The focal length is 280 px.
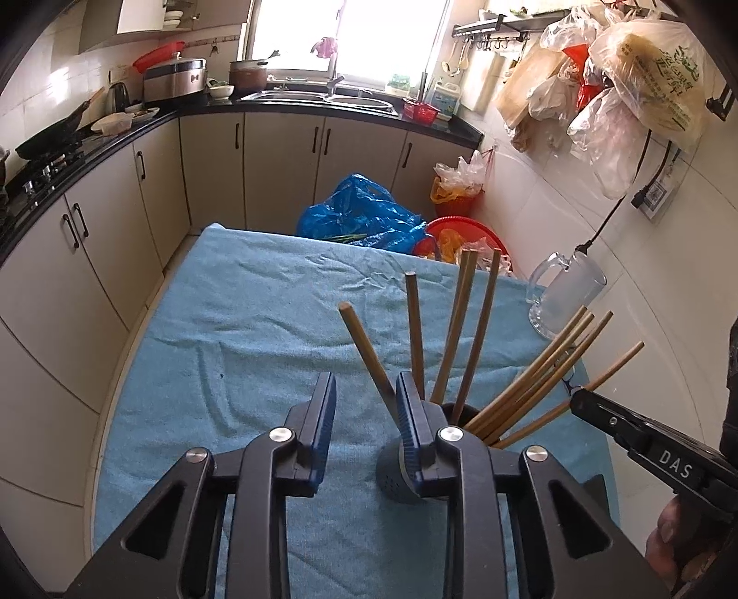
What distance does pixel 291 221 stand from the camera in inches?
55.54

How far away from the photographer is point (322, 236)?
0.71 metres

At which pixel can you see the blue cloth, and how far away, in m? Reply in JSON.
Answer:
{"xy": [230, 323], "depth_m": 0.322}

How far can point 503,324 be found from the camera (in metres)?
0.43

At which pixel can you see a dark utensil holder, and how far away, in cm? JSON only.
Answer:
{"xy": [392, 475], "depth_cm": 20.4}

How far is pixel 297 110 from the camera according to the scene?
97.0 centimetres

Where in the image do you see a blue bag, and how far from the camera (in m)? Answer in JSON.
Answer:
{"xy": [364, 212], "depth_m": 0.756}

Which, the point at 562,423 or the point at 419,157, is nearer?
the point at 562,423

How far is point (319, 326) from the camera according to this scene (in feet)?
1.16

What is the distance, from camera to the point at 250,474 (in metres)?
0.06

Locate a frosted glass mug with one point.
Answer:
(568, 290)

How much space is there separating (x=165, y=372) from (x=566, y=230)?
0.90m

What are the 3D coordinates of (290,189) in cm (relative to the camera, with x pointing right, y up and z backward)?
(-37.5, 57.6, -126.9)

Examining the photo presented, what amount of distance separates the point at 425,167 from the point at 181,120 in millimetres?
1199

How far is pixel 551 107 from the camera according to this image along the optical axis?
0.51 metres

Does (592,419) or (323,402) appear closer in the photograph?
(323,402)

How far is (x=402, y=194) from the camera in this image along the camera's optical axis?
4.299ft

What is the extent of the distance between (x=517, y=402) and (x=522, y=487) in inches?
5.46

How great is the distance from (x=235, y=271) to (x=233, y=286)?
30 millimetres

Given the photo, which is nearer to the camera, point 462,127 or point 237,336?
point 237,336

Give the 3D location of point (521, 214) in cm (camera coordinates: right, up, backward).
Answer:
(51.9, 31.3, -81.4)
